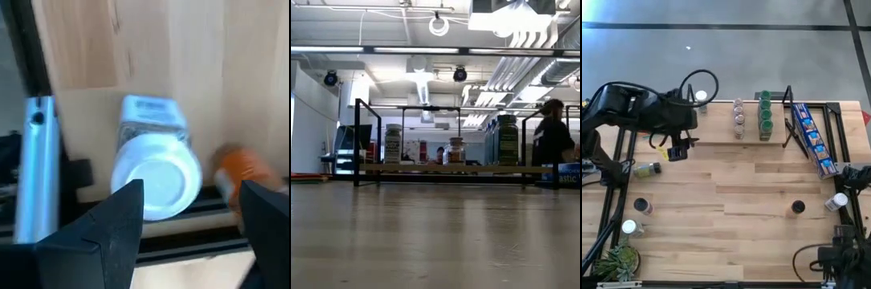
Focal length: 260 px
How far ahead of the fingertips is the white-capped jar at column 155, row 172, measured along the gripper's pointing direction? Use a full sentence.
The forward offset of the white-capped jar at column 155, row 172 from the gripper's fingertips along the gripper's pointing direction is 23 mm.

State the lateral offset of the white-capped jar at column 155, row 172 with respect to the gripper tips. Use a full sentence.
Taken left-right from the claw, the white-capped jar at column 155, row 172 is located 18 mm left.

